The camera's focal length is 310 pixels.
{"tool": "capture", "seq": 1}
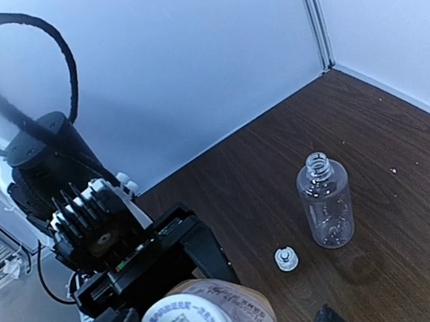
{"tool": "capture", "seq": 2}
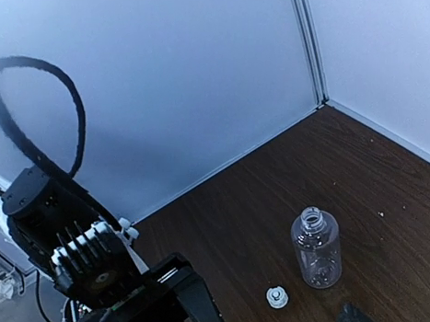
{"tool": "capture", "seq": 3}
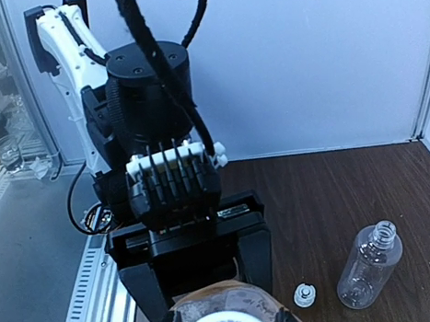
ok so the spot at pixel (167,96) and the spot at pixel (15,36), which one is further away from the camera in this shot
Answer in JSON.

{"estimate": "spot at pixel (15,36)"}

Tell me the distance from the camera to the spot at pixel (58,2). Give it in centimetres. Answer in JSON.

{"estimate_cm": 53.8}

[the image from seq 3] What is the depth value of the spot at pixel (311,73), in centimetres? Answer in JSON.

{"estimate_cm": 66.2}

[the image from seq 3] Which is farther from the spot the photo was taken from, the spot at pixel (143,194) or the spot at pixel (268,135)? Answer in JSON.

{"estimate": "spot at pixel (268,135)"}

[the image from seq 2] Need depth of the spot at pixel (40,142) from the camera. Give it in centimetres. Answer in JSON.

{"estimate_cm": 60.0}

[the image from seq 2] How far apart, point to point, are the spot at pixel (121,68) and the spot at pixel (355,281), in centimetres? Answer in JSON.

{"estimate_cm": 60.2}

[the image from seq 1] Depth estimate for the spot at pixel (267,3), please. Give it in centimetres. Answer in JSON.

{"estimate_cm": 69.6}

